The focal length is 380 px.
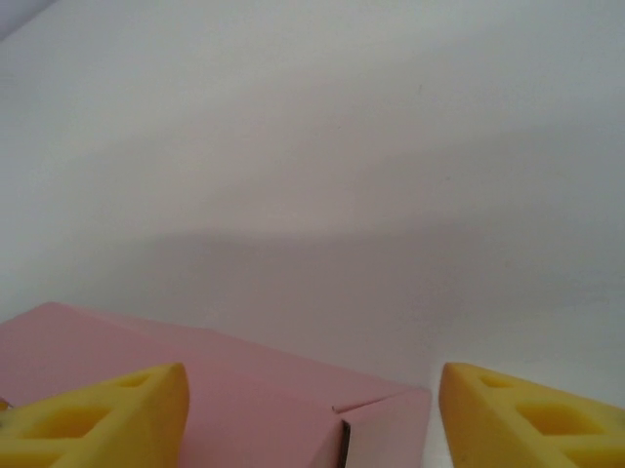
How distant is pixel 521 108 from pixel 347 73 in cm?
11.1

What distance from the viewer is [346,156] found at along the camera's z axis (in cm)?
23.5

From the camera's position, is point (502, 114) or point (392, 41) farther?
point (392, 41)

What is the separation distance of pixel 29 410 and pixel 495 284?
175 millimetres

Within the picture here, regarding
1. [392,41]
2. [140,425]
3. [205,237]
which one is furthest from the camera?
[205,237]

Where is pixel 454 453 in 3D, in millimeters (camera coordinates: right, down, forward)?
(32, 50, 86)

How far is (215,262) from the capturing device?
0.857 feet

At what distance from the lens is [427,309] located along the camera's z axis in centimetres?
18.9

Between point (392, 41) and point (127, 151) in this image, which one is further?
point (127, 151)

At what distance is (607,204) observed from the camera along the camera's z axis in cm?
16.5

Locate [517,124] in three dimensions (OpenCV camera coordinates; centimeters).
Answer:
(10.3, -5.6, 19.3)

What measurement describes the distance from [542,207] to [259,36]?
0.803 feet

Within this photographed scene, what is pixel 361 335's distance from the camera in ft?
0.657

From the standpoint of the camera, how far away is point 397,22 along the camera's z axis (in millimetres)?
244

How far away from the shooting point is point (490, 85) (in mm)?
205

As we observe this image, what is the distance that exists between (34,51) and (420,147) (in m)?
0.565

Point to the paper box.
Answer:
(244, 395)

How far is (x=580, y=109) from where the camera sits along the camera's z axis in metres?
0.180
